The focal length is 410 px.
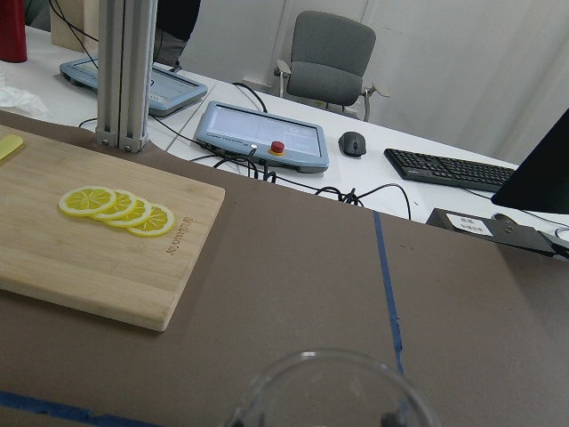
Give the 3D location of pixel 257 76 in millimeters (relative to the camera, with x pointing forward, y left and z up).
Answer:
(2458, 169, 808)

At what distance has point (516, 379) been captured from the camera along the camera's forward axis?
0.45 meters

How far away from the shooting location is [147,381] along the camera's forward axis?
33.9 cm

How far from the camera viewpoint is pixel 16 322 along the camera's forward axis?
0.35 metres

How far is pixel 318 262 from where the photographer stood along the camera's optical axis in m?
0.52

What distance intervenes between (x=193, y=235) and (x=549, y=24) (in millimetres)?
2328

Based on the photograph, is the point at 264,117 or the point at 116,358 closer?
the point at 116,358

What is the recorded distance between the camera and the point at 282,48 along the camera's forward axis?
235.9 centimetres

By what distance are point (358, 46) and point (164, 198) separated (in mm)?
1936

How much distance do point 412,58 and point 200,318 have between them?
91.86 inches

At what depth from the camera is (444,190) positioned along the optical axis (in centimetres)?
102.9

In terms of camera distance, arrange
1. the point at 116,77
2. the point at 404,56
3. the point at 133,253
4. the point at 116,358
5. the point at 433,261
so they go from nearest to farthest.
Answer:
the point at 116,358
the point at 133,253
the point at 116,77
the point at 433,261
the point at 404,56

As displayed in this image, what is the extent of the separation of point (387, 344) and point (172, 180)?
1.104ft

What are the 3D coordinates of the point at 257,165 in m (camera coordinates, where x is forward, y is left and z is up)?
(0.886, 0.061, 0.100)

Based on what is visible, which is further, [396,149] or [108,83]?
[396,149]

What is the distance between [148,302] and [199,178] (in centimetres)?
25.1

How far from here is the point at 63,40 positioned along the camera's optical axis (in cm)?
113.7

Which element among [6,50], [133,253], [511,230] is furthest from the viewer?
[6,50]

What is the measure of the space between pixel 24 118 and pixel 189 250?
36.5 cm

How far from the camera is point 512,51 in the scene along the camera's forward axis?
2282 millimetres

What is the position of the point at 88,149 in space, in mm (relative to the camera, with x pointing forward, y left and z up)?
(570, 273, 87)

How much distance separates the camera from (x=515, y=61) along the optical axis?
7.354 feet

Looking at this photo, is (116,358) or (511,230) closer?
(116,358)
